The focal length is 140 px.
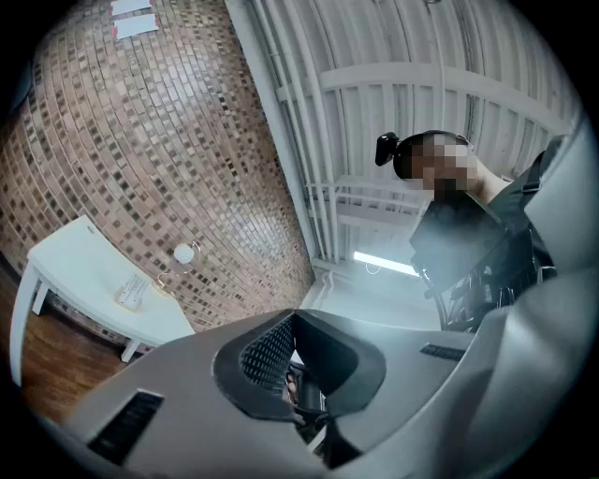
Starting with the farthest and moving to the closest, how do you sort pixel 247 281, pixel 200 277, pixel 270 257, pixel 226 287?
pixel 270 257 → pixel 247 281 → pixel 226 287 → pixel 200 277

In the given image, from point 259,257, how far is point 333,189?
1.188 meters

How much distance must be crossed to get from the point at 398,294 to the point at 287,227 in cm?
243.8

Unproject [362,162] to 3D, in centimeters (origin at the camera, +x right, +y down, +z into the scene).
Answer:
(83.2, -93.0, 156.8)

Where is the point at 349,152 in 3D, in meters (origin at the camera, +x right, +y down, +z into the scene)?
(0.659, -1.036, 1.550)

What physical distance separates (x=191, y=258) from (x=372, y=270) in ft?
9.433

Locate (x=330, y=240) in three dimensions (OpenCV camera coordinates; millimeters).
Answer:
(600, 86, 2432)

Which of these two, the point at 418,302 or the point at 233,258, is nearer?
the point at 233,258

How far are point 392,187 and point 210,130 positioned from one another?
6.025 ft

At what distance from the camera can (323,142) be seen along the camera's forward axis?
1.232m

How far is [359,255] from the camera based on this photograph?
6.545 ft

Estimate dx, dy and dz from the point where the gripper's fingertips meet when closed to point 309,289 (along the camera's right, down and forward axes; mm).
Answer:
(302, 1257, 3203)

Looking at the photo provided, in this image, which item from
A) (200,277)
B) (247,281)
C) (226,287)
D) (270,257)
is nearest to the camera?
(200,277)

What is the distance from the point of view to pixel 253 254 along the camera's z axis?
1496mm

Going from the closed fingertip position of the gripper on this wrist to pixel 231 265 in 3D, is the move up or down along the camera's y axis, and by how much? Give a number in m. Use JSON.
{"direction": "down", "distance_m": 0.231}

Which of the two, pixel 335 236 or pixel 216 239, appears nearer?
pixel 216 239

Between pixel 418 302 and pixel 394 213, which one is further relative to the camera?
pixel 418 302

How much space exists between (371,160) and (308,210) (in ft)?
3.896

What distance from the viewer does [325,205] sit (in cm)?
196.9

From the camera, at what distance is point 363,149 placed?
55.84 inches

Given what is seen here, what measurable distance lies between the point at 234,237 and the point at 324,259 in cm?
208.6

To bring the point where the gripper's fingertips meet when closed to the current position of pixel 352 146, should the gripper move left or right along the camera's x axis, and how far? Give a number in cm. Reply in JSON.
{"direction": "right", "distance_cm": 66.7}

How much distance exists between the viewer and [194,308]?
3.300 ft

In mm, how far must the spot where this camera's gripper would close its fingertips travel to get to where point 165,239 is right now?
1093

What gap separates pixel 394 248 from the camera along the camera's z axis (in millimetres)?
2233

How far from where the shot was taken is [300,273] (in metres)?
2.666

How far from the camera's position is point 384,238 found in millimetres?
2227
